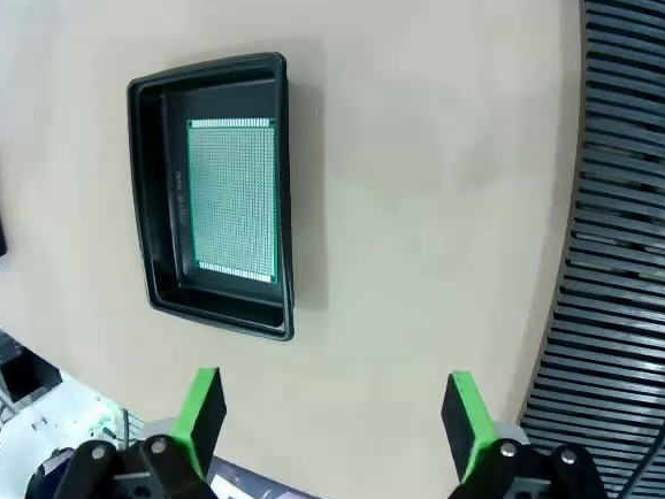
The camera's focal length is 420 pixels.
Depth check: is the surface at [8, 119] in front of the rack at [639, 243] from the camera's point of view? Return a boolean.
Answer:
False
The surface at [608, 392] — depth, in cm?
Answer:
20.2 centimetres.
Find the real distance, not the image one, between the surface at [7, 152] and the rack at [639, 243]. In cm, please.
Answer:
68.0 centimetres.
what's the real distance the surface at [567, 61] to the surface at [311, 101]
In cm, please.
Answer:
15.8 centimetres.
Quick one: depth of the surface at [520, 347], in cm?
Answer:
24.0 centimetres.
